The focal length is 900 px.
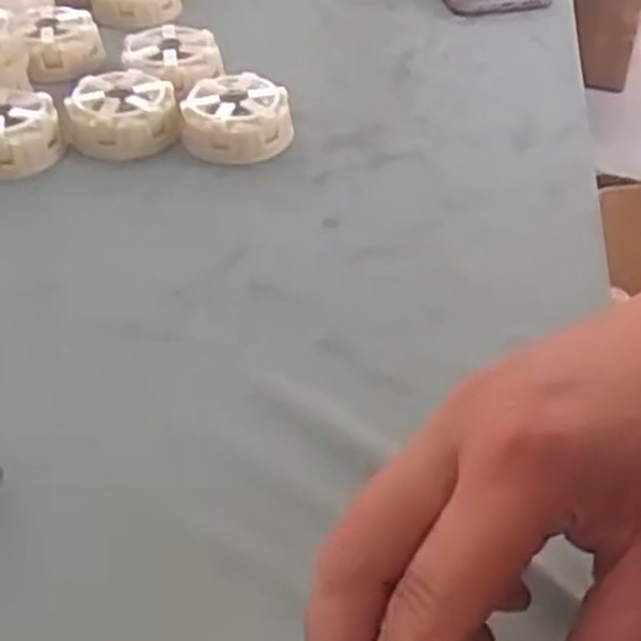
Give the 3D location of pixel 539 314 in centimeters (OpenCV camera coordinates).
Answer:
(9.9, -0.3, 39.9)

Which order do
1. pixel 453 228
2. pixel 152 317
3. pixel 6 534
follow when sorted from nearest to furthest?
pixel 6 534
pixel 152 317
pixel 453 228

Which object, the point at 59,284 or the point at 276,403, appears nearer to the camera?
the point at 276,403

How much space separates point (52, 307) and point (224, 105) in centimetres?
16.0

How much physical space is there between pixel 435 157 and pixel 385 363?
0.17 meters

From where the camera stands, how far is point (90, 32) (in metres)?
0.58

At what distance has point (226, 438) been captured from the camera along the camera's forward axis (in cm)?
35.8

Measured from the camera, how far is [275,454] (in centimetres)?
35.0

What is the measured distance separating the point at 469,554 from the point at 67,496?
0.18 m

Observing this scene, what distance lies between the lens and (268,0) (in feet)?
2.15

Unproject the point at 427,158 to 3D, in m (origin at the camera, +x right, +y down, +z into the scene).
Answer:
(0.061, -0.093, 0.513)

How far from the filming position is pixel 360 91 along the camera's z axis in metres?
0.57

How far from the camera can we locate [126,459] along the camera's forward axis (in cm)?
35.0

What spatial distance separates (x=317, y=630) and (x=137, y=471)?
0.456 feet

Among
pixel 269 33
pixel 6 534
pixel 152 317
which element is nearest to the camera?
pixel 6 534

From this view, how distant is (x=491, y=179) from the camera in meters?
0.50

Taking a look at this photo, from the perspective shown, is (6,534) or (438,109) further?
(438,109)

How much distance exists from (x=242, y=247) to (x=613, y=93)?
5.294ft

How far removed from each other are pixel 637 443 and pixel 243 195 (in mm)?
314

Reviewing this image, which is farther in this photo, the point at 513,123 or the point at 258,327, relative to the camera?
the point at 513,123

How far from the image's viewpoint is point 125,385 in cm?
37.9

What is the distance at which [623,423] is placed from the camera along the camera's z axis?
21.1 cm

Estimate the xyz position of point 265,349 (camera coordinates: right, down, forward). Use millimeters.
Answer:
(-24, 13, 395)
